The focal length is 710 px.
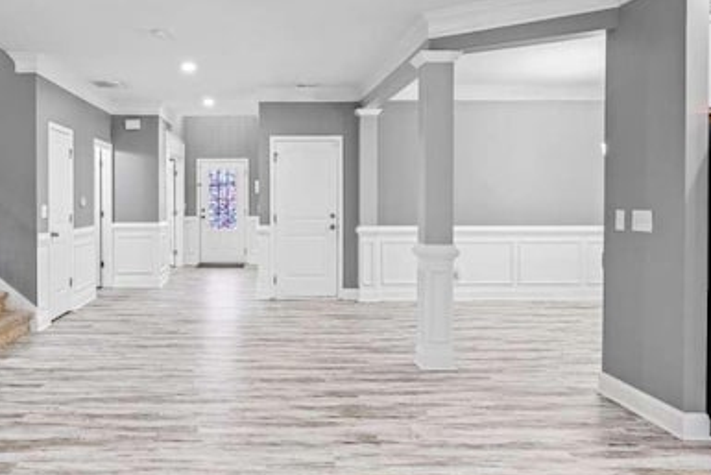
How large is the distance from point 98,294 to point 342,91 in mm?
4181

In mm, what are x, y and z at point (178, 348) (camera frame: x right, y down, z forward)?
(-1520, 949, 5985)

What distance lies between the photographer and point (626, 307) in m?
4.68

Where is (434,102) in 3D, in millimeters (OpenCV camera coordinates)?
(584, -1018, 5442)

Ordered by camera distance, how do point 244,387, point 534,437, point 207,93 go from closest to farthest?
point 534,437 < point 244,387 < point 207,93

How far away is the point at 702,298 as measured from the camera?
13.2 ft

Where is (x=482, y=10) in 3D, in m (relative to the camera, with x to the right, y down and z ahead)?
(0.88, -1.60, 5.09)

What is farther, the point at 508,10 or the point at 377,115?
the point at 377,115

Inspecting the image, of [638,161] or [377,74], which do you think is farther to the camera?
[377,74]

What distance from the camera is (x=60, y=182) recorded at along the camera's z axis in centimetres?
716

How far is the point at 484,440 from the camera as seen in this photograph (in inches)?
155

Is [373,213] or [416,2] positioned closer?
[416,2]

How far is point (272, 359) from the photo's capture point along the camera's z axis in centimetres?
568

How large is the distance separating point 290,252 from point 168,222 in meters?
3.45

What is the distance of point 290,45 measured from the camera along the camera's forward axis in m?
6.30

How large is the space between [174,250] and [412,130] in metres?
5.93

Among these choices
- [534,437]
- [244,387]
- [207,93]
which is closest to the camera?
[534,437]

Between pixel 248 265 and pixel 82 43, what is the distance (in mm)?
7894

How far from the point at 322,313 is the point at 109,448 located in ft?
15.1

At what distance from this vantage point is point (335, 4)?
16.4 ft

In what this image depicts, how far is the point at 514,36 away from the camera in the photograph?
512cm

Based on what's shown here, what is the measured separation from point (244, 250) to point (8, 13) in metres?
9.07

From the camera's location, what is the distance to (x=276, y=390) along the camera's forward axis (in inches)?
187
